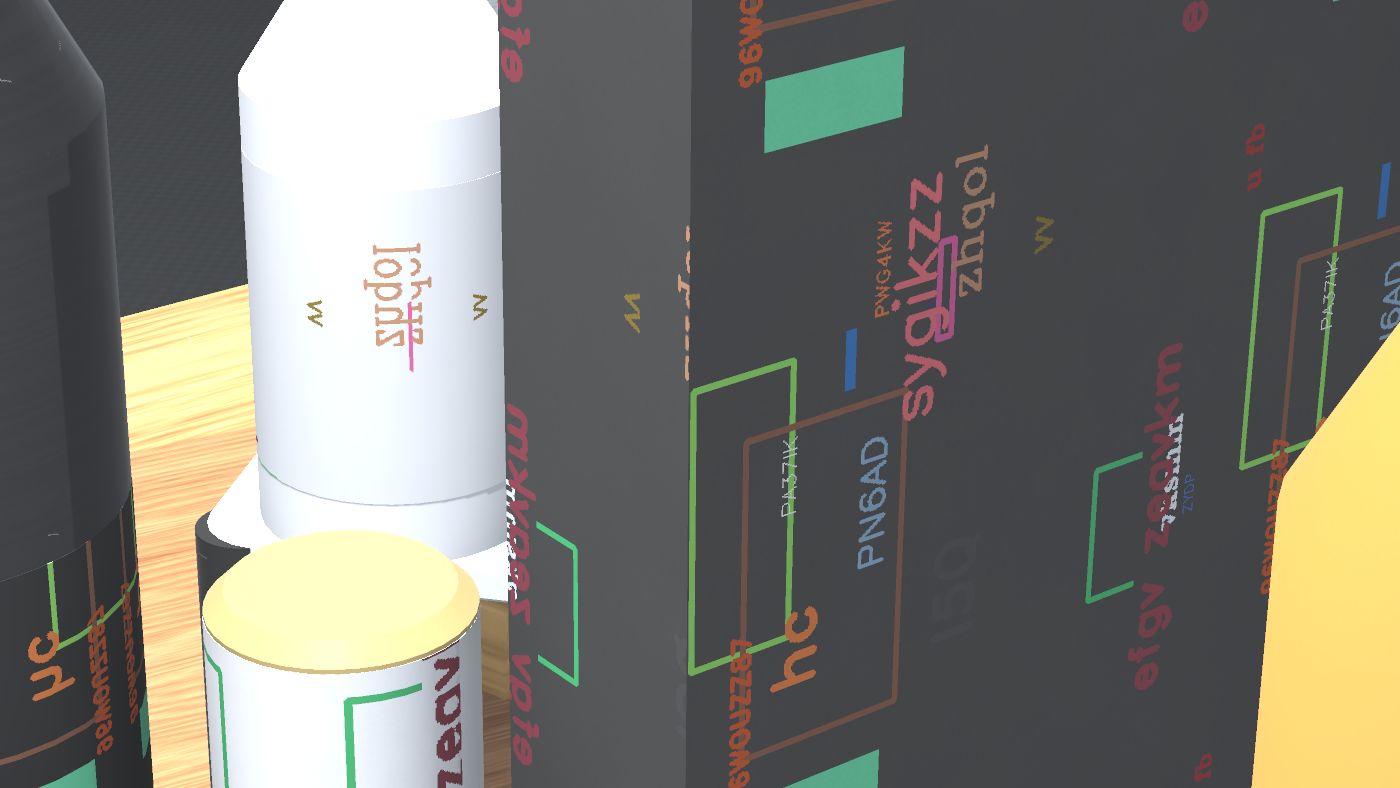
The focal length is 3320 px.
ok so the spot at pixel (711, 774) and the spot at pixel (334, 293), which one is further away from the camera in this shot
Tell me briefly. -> The spot at pixel (334, 293), I'd say.
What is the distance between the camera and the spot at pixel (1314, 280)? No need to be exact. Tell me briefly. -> Somewhere near 656 millimeters.
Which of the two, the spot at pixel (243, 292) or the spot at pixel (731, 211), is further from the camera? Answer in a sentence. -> The spot at pixel (243, 292) is the farther one.
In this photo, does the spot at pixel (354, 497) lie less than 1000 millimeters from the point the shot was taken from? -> yes
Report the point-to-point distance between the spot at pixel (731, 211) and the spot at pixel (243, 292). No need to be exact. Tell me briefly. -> Close to 581 millimeters.
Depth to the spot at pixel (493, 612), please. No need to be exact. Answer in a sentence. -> I'd estimate 854 millimeters.
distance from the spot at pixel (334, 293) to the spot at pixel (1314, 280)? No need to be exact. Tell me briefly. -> Around 202 millimeters, point to point.
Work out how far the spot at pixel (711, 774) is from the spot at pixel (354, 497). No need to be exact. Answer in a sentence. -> I get 149 millimeters.
